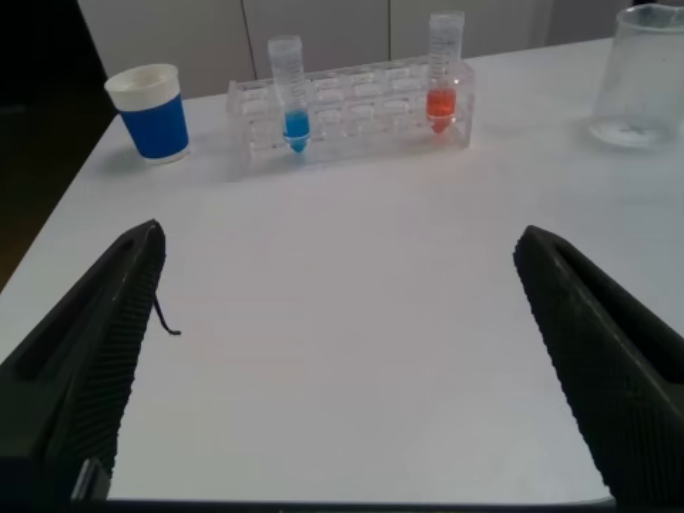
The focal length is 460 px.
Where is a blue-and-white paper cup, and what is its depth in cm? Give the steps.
Position in the image: (144, 91)
Edge pixels: (139, 67), (154, 163)
Size in the image = √((154 − 139)² + (163 − 67)²) = 97 px
Actual size ≈ 10.5 cm
Depth = focal length × actual size ÷ size in the image = 460 × 10.5 ÷ 97 = 49.8 cm
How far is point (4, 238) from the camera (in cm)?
190.7
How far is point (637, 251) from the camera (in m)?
0.329
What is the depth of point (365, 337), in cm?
30.5
